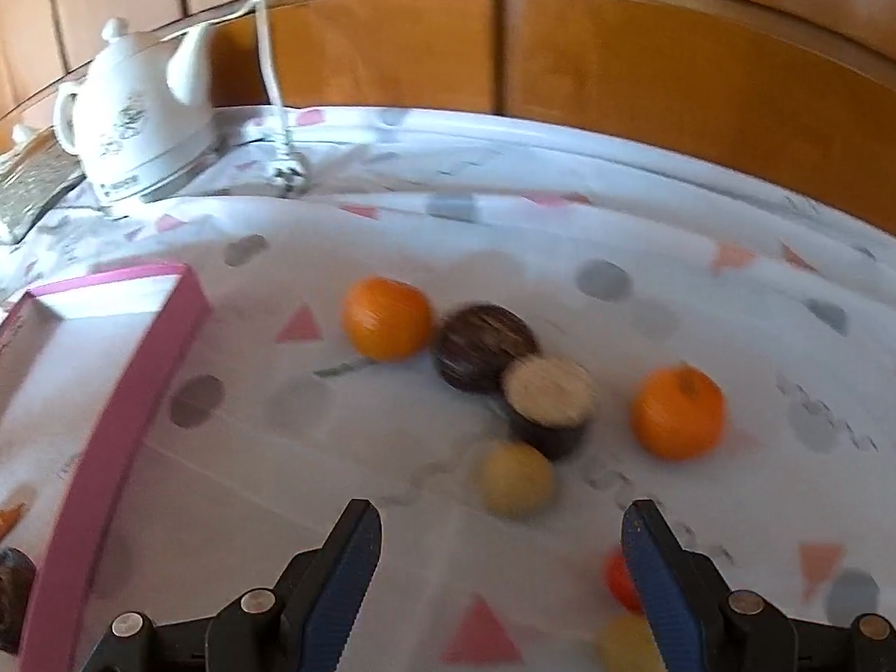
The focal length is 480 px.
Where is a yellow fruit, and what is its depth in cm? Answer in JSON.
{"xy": [517, 480], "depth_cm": 16.2}
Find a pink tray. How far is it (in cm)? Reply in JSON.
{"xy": [98, 450], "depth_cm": 14.2}
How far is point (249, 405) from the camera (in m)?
0.194
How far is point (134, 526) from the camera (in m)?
0.150
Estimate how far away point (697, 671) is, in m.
0.063
